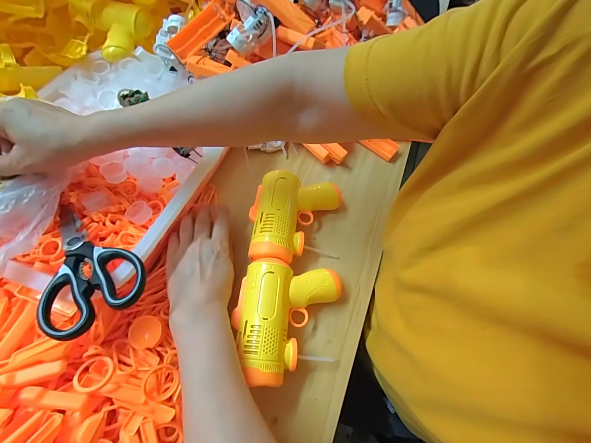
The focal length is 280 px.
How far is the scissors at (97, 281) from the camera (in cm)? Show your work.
Edge pixels: (74, 212), (46, 335)
Actual span across the line of sight ≈ 13.4 cm
Span in the image = √((74 - 46)² + (335 - 212)²) = 126 px
Distance = focal length · actual span / span in the image = 280 · 13.4 / 126 = 29.8 cm
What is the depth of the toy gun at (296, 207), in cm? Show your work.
Edge pixels: (250, 207), (339, 206)
Actual span across the line of sight ≈ 12.5 cm
Span in the image = √((339 - 250)² + (207 - 206)²) = 89 px
Distance = focal length · actual span / span in the image = 280 · 12.5 / 89 = 39.3 cm
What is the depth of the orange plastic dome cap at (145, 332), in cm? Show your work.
Edge pixels: (128, 332), (162, 332)
Actual span across the line of sight ≈ 3.9 cm
Span in the image = 162 - 128 = 34 px
Distance = focal length · actual span / span in the image = 280 · 3.9 / 34 = 32.1 cm
